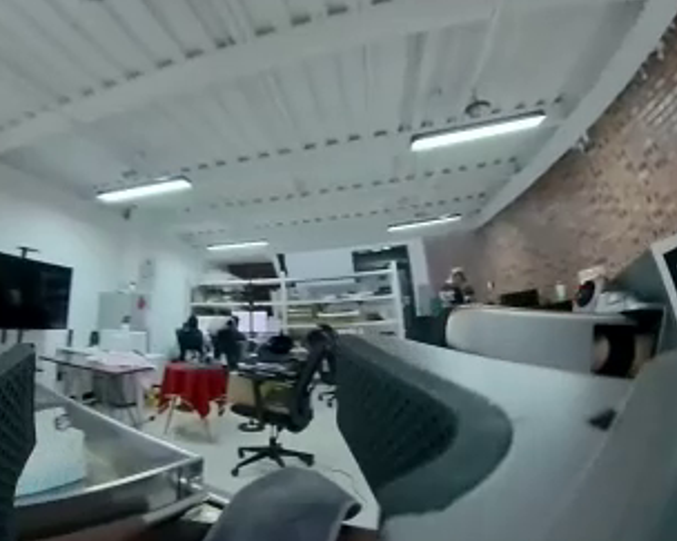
Which of point <321, 79> or point <479, 210> is the shorter distance from the camera? Answer in a sentence.

Point <321, 79> is nearer.

Of point <464, 56> and point <437, 132>, which is a longer way from the camera? Answer in a sentence.

Point <437, 132> is more distant.

distance camera point <277, 3>
Round it. Tell me briefly.

Estimated at 1.6 metres.

what depth is point <366, 94> at
Round it. Tell me briefly.

2.7 metres or so.

How far into the scene is point <473, 99>, counting from the camera? Round it. Tell me briefly.

Roughly 3.0 metres.

